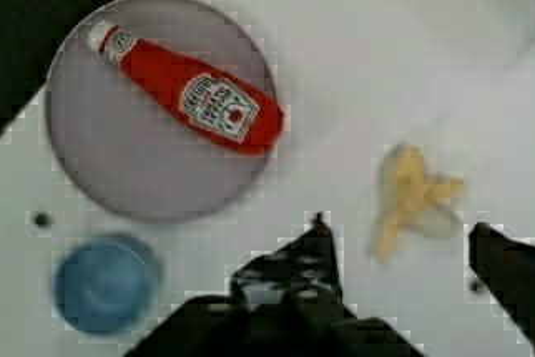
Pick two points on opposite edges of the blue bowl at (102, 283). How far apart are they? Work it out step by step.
True size ≈ 10.1 cm
Edge pixels: (107, 236), (107, 334)
Size in the image = 334 - 236 = 98 px
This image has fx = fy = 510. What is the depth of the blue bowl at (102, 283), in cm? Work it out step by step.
Distance = focal length × true size / size in the image = 510 × 10.1 / 98 = 52.6 cm
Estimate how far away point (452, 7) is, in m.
0.58
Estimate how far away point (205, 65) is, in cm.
51.7
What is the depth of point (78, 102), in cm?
54.7
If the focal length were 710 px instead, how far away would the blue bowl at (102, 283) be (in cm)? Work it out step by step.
Distance = focal length × true size / size in the image = 710 × 10.1 / 98 = 73.2 cm
